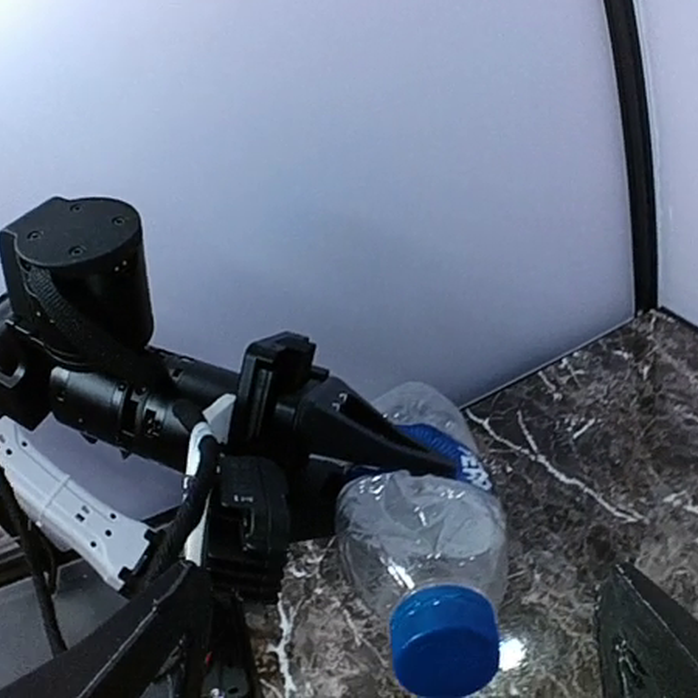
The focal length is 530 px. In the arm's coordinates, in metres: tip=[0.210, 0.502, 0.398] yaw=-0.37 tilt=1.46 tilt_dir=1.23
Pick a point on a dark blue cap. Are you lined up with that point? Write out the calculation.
Dark blue cap: pixel (444, 641)
Spot straight below the gripper: (449, 673)
Error right in the image ≈ 0.001 m
Error up in the image ≈ 0.007 m
Image right, in the arm's axes = (cos(yaw), sin(yaw)) = (cos(-0.37), sin(-0.37)) = (0.932, -0.362)
Image up, in the arm's axes = (-sin(yaw), cos(yaw)) = (0.362, 0.932)
Move = error right · image right + error up · image up = 0.001 · (0.932, -0.362) + 0.007 · (0.362, 0.932) = (0.003, 0.006) m
Goal = tip + move = (0.210, 0.502) + (0.003, 0.006) = (0.213, 0.508) m
Length of the move = √(0.003² + 0.006²) = 0.007 m
Lined up (within 0.02 m)? 0.007 < 0.02, so yes
